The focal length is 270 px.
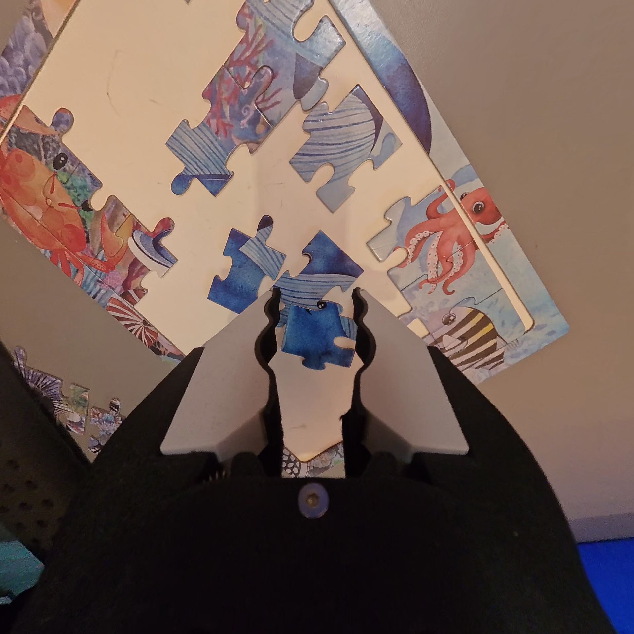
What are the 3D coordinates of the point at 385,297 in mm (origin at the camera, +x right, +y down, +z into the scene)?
(41, -12, 161)

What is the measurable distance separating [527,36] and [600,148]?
62mm

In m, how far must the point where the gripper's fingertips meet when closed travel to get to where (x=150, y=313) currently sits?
0.113

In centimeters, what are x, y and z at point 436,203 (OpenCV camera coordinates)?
(6.3, -6.0, 14.1)

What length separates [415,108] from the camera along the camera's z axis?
0.128 m

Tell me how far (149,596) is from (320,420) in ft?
0.531

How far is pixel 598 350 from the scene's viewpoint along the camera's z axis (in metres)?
0.163

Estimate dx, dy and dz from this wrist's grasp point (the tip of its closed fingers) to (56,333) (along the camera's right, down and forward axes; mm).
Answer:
(-180, 26, 31)

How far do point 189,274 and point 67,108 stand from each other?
100 millimetres

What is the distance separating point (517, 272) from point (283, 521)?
0.556 feet

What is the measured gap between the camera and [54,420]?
0.209m

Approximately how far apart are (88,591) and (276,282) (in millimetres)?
137

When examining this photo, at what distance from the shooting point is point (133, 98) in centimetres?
13.4

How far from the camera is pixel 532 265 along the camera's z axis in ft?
0.488

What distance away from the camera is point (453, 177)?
137 millimetres

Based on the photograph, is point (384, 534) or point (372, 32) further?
point (372, 32)

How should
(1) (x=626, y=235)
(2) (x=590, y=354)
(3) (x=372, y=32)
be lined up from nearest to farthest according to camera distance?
(3) (x=372, y=32) → (1) (x=626, y=235) → (2) (x=590, y=354)

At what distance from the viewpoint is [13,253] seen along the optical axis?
16.5 centimetres

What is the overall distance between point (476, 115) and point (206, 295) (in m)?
0.173

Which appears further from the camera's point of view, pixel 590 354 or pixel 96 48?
pixel 590 354

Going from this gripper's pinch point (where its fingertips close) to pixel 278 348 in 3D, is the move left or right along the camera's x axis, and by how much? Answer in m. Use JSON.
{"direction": "left", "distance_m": 0.026}

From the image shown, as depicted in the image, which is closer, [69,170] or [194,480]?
[194,480]

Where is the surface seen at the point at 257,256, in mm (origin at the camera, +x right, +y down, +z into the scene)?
(-35, -36, 157)

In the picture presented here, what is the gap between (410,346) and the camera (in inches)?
3.65

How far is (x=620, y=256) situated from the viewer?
5.67 inches

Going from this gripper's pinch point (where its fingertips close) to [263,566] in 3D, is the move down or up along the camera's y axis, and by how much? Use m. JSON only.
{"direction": "down", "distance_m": 0.054}

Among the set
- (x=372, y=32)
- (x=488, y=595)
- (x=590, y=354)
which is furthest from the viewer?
(x=590, y=354)
